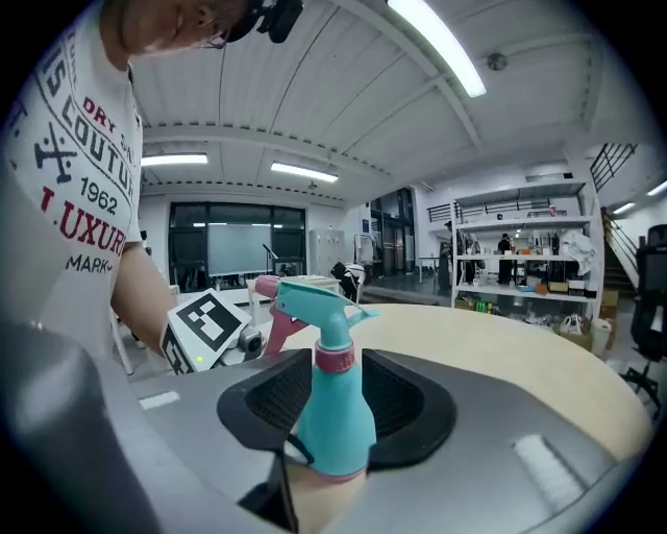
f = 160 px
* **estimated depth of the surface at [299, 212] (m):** 4.27
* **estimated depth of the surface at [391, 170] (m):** 2.82
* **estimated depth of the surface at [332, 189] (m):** 3.75
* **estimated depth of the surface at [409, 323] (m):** 0.50
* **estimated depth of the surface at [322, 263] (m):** 3.92
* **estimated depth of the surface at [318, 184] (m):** 3.45
